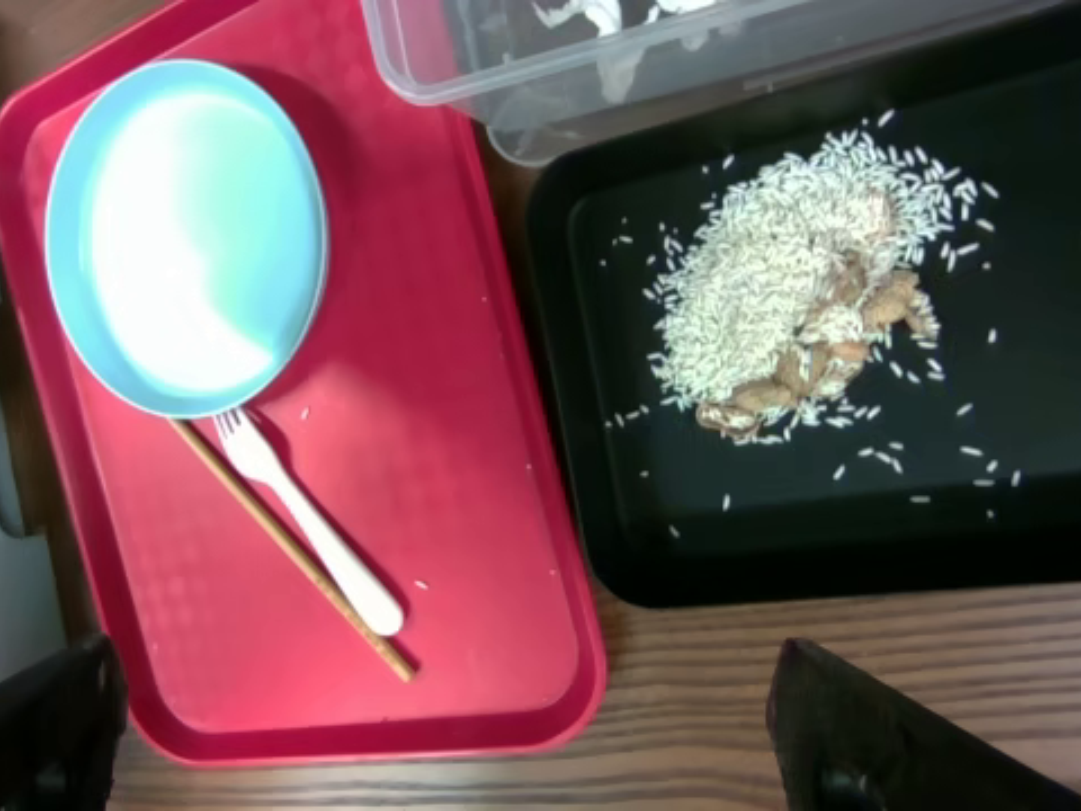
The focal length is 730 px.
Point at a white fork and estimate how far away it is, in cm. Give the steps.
Location: (251, 451)
Edge pixels: (219, 414), (395, 634)
Size in pixels = sqrt((395 - 219)^2 + (634 - 414)^2) = 282 px
Actual size ≈ 15.1 cm
Depth = focal length * actual size / size in pixels = 730 * 15.1 / 282 = 39.1 cm
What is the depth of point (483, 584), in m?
0.360
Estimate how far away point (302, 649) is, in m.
0.404
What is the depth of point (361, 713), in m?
0.395
